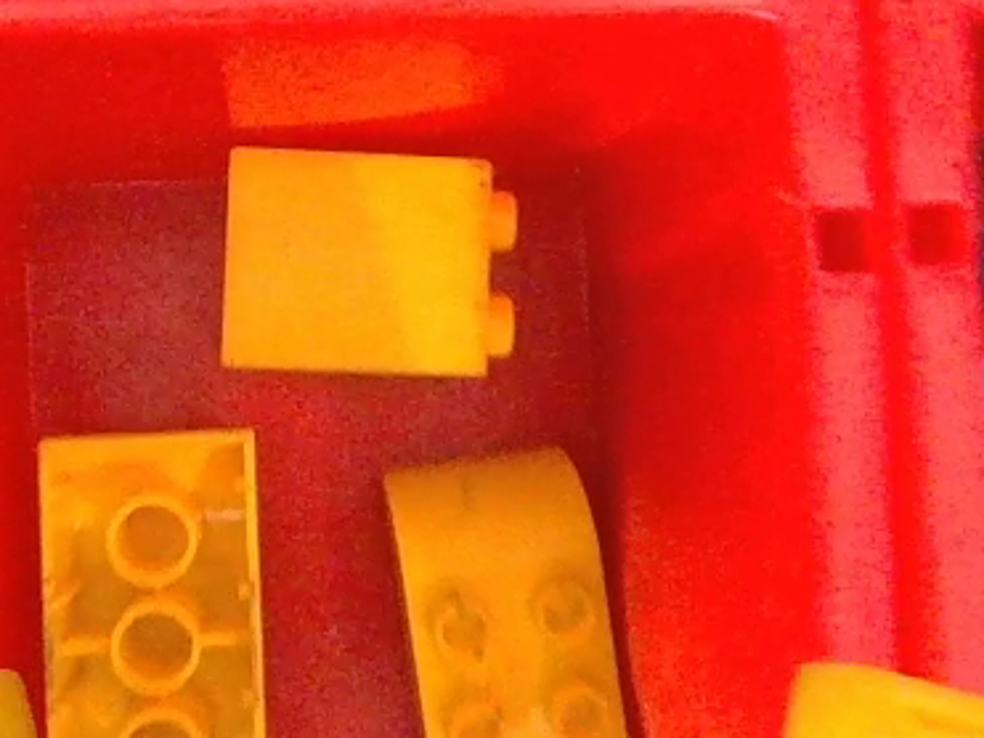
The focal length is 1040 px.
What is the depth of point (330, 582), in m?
0.18
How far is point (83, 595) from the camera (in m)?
0.15
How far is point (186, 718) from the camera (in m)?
0.15
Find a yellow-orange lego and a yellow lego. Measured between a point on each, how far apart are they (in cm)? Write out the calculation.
Yellow-orange lego: at (510, 622), depth ≈ 16.4 cm
Yellow lego: at (356, 256), depth ≈ 15.1 cm
Difference in the image plane ≈ 6.1 cm
Depth difference = 16.4 - 15.1 = 1.3 cm
Straight-line distance = √(difference in the image plane² + depth difference²) = √(6.1² + 1.3²) = 6.2 cm
